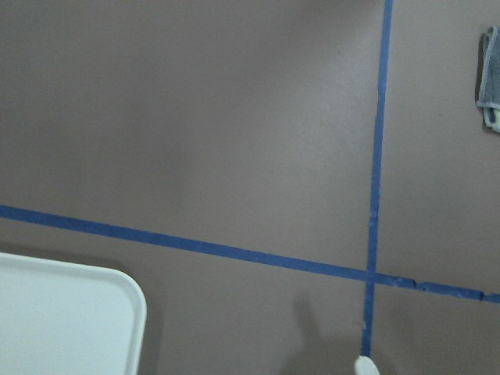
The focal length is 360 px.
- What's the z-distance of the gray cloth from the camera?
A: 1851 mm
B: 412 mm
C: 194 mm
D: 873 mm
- B: 412 mm
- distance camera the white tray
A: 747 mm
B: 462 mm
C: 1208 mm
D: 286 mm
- D: 286 mm
